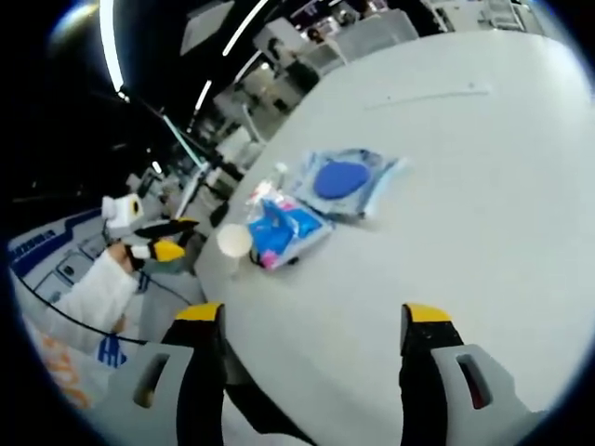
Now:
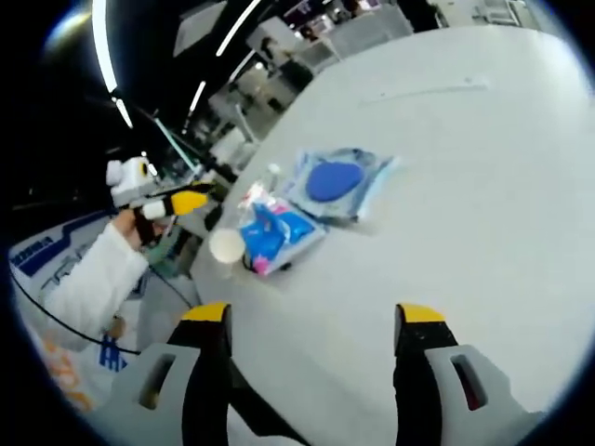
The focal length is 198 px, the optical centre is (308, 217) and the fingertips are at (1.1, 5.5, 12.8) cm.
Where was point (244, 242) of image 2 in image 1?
[252, 238]
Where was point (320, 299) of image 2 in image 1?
[326, 294]
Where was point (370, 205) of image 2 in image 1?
[377, 203]
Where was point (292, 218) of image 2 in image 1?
[300, 215]
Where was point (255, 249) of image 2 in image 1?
[262, 244]
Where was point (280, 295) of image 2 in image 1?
[287, 289]
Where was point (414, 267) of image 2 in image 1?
[418, 265]
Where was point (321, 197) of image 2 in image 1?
[328, 195]
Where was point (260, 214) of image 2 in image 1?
[268, 210]
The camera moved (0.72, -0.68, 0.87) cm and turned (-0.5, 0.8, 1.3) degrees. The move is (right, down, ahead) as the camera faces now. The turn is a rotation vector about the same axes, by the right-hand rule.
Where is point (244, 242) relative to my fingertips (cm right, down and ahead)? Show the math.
Same point in image 1: (252, 238)
Lens distortion: small
Without the rotation = (252, 238) rotated by (0.5, -0.8, -1.3) degrees = (250, 238)
Shift in x = 250 - 244 = 6 px, too small to triangulate
Estimated depth ≈ 31.4 cm
Right of the camera ≈ -10.6 cm
Down from the camera ≈ 4.2 cm
Offset = (right, down, depth) - fingertips = (-10.6, 4.2, 31.4) - (1.1, 5.5, 12.8) = (-11.7, -1.3, 18.6) cm
If I closed now, would that point be between the fingertips? no
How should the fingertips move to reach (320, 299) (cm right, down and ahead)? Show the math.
Same point in image 1: (326, 294)
Lens distortion: small
Without the rotation = (326, 294) rotated by (0.5, -0.8, -1.3) degrees = (325, 292)
Shift in y = 292 - 299 = -7 px, too small to triangulate
Estimated depth ≈ 21.6 cm
Right of the camera ≈ 1.3 cm
Down from the camera ≈ 9.6 cm
Offset = (right, down, depth) - fingertips = (1.3, 9.6, 21.6) - (1.1, 5.5, 12.8) = (0.2, 4.1, 8.8) cm
If I closed now, would that point be between the fingertips? no
